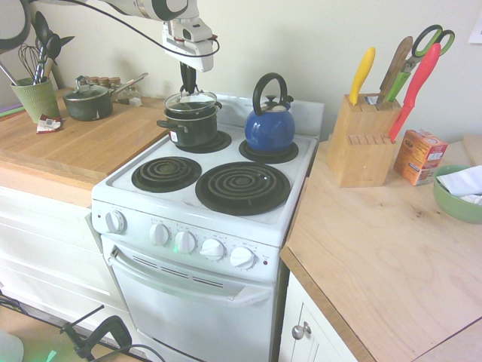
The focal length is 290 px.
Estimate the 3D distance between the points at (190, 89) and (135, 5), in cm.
27.1
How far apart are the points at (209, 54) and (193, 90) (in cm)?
15.7
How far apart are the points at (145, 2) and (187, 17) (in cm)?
12.1
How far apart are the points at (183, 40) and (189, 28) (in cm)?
5.2
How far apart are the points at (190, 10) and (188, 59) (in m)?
0.118
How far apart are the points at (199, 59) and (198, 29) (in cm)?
7.0
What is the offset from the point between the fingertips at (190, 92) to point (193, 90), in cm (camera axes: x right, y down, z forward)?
0.8, -0.2, -0.9
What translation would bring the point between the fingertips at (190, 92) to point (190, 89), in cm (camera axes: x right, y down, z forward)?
0.3, -0.3, -2.0
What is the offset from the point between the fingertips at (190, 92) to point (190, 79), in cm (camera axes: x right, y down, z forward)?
0.8, -2.4, -4.5
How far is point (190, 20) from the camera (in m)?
0.736
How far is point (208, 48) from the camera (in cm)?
75.5
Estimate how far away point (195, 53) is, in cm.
77.0
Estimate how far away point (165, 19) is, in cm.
66.5
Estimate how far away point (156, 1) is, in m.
0.625
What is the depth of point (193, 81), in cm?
87.1
